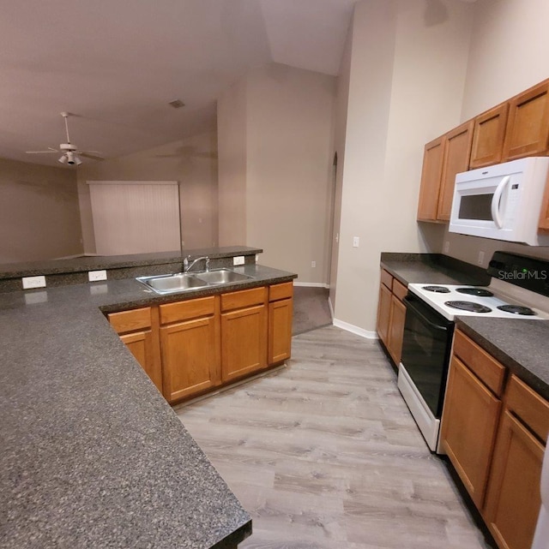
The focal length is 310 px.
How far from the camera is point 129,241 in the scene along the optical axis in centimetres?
913

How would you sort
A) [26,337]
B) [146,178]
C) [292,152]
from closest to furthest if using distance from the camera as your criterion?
[26,337] < [292,152] < [146,178]

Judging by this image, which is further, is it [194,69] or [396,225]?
[194,69]

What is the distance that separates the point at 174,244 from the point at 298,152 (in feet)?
16.4

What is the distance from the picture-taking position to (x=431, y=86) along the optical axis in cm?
303

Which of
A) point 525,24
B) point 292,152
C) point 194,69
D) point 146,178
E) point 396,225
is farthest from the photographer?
point 146,178

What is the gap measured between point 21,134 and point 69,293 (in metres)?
5.80

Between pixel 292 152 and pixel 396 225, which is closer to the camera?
pixel 396 225

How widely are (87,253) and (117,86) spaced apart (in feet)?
23.3

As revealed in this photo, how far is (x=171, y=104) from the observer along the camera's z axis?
534 centimetres

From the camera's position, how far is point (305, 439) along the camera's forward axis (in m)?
2.02

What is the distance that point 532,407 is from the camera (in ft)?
3.70

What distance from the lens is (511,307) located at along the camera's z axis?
191 cm

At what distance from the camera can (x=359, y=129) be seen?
3.32 meters

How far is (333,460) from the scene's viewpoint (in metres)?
1.86

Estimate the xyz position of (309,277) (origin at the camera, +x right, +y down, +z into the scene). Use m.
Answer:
(0.63, 0.06, 5.67)

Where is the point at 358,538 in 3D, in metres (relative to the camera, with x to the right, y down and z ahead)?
(0.38, 1.21, 1.43)

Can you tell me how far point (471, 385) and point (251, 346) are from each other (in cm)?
158

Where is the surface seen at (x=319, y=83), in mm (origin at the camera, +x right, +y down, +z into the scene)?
(719, -3053, 4957)

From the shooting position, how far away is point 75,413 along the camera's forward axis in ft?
2.90

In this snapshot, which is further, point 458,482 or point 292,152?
point 292,152

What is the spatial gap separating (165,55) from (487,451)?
4719 mm

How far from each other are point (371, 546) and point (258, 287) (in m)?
1.70
